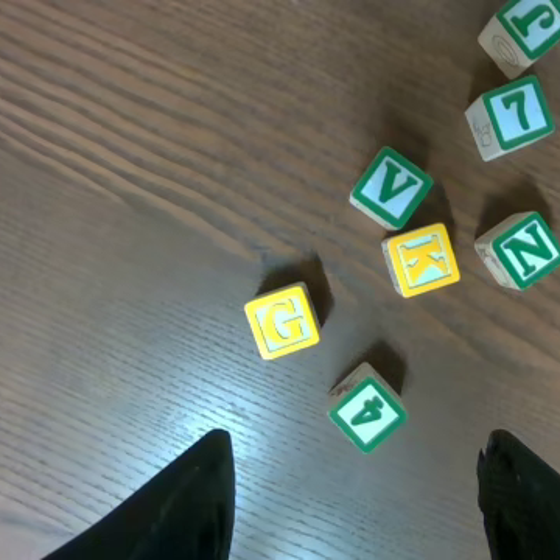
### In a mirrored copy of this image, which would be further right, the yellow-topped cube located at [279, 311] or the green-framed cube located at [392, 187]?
The yellow-topped cube

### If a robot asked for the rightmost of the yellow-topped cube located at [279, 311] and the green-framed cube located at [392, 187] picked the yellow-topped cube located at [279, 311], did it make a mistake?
Yes

